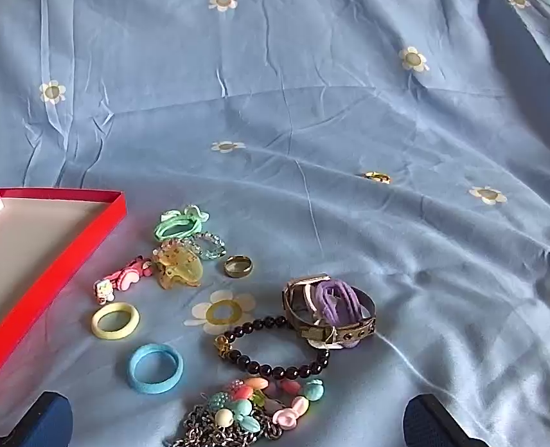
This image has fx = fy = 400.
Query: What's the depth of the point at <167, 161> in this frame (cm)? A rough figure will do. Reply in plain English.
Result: Depth: 50 cm.
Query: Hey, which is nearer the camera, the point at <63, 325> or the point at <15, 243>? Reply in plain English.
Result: The point at <63, 325>.
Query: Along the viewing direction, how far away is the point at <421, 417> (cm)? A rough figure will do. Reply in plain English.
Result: I'd say 9 cm.
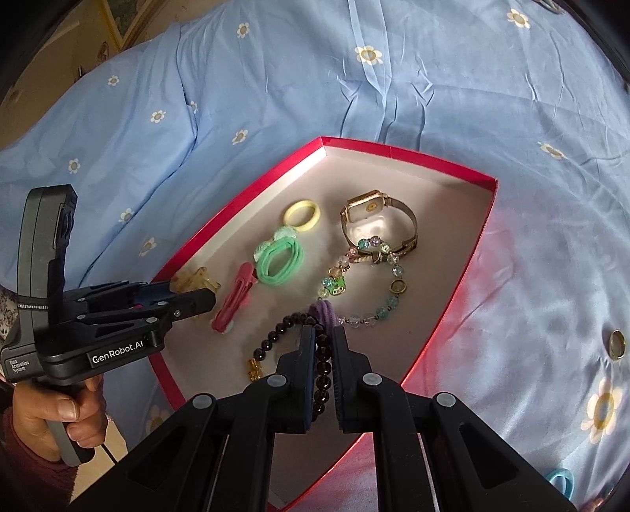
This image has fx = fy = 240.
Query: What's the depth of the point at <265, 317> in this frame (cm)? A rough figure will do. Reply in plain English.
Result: Depth: 17 cm.
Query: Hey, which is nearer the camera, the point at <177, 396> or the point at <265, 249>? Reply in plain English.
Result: The point at <177, 396>.
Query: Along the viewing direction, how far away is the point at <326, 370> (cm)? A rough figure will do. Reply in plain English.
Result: I'd say 12 cm.
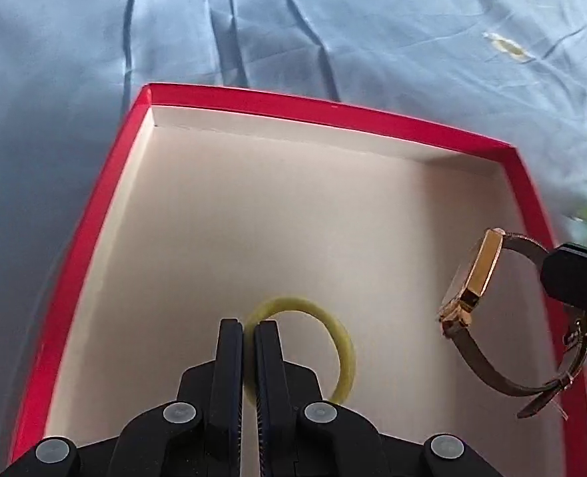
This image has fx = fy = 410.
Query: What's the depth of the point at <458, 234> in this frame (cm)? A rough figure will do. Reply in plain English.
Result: Depth: 20 cm.
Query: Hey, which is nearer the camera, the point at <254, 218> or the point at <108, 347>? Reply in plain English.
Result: The point at <108, 347>.
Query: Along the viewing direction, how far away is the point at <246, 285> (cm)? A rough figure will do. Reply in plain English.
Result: I'd say 17 cm.
